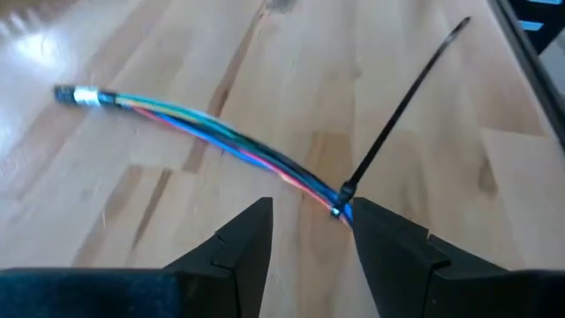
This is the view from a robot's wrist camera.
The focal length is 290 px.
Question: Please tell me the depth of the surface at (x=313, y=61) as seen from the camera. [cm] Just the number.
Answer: 23

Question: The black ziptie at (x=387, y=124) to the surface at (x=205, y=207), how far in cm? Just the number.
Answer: 13

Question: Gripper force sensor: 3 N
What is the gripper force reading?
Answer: The gripper force reading is 3 N.

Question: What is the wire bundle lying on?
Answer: The wire bundle is lying on a wooden surface.

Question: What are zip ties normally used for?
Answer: Bundling and fastening things together

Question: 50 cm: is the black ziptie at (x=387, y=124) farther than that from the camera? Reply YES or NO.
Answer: NO

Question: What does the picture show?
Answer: A bundle of colorful wires with a black zip tie around it lies on a wooden surface, with black gripper fingers in front.

